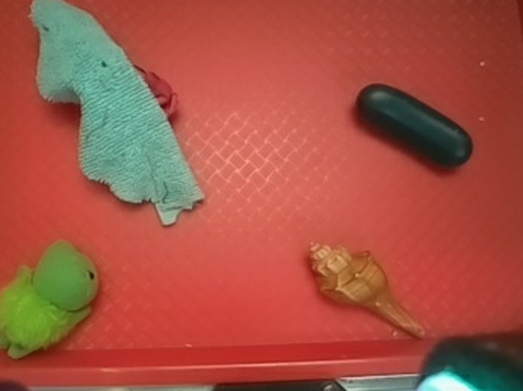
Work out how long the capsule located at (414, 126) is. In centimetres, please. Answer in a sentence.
The real-world length of the capsule located at (414, 126) comes to approximately 7.2 cm.
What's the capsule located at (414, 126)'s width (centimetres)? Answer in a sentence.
For the capsule located at (414, 126), the width is 2.8 cm.
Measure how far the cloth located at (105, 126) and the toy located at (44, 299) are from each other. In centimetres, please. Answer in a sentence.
The distance separating the cloth located at (105, 126) and the toy located at (44, 299) is roughly 9.8 cm.
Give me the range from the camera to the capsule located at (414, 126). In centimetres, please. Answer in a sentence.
The z-distance from the camera to the capsule located at (414, 126) is 28.2 cm.
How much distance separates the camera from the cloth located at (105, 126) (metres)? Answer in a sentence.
Along the camera's viewing axis, the cloth located at (105, 126) is 0.256 m out.
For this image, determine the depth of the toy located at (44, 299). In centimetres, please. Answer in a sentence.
From the viewpoint of this photo, the toy located at (44, 299) is 26.5 cm away.
